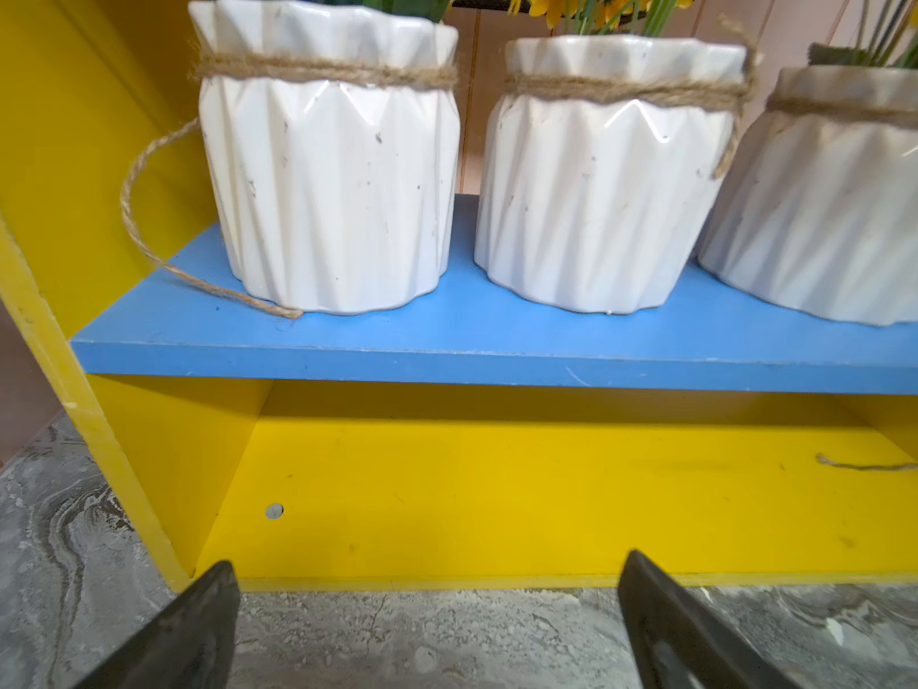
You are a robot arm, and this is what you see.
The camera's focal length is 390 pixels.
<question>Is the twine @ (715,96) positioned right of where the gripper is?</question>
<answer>Yes.</answer>
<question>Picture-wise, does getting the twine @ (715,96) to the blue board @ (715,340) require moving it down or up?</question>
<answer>down</answer>
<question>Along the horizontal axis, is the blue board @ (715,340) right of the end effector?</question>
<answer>Yes.</answer>
